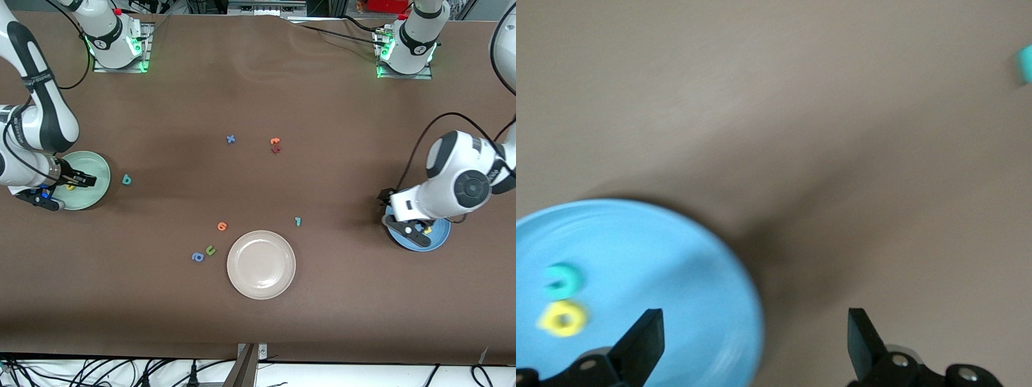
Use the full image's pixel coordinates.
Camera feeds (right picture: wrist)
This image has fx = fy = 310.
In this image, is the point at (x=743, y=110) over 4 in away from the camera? yes
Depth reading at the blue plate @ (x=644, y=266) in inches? 8.9 in
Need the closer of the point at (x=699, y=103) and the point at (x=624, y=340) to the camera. the point at (x=624, y=340)
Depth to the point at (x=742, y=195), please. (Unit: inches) 9.1 in
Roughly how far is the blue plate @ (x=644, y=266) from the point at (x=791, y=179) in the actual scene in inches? 4.9 in
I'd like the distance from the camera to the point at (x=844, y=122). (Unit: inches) 9.1 in
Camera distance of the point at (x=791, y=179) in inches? 9.2 in
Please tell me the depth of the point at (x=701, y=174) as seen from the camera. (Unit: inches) 8.9 in
